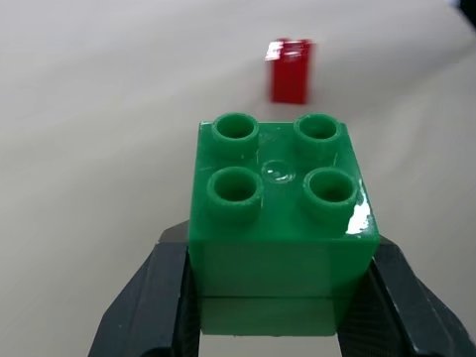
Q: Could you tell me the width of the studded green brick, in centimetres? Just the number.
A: 3.3
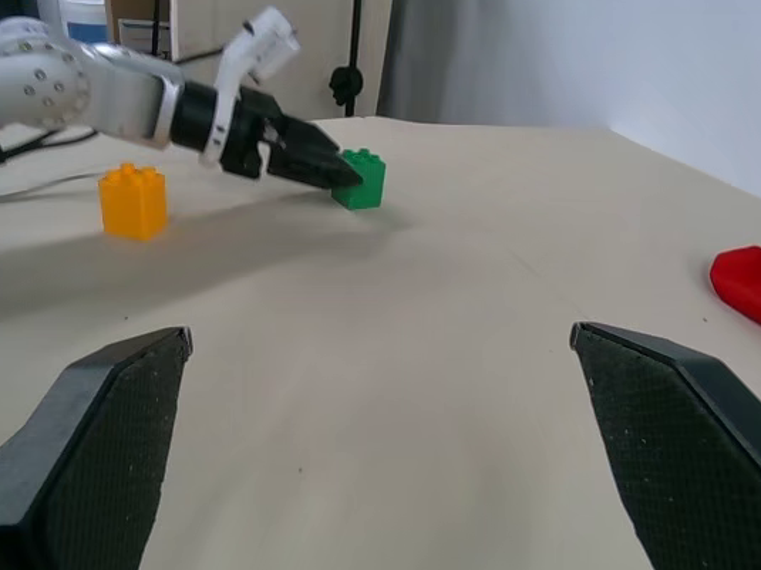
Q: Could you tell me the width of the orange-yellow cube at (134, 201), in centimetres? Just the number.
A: 4.0
